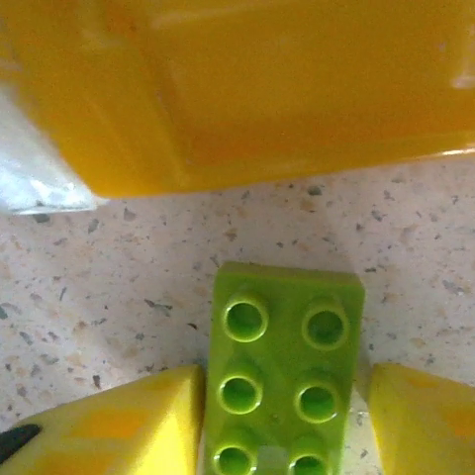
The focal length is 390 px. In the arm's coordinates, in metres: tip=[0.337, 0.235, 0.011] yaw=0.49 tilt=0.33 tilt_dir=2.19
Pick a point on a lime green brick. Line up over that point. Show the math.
Lime green brick: pixel (286, 356)
Spot straight below the gripper: (288, 385)
Error right in the image: about 0.000 m
Error up in the image: about 0.013 m
Image right, in the arm's axes = (cos(yaw), sin(yaw)) = (cos(0.49), sin(0.49)) = (0.882, 0.471)
Image up, in the arm's axes = (-sin(yaw), cos(yaw)) = (-0.471, 0.882)
Move = error right * image right + error up * image up = 0.000 * (0.882, 0.471) + 0.013 * (-0.471, 0.882) = (-0.006, 0.011) m
New position = tip + move = (0.337, 0.235) + (-0.006, 0.011) = (0.331, 0.246) m
Length of the move = sqrt((-0.006)^2 + 0.011^2) = 0.013 m
Lined up to begin with (within 0.02 m)? 0.013 < 0.02, so yes
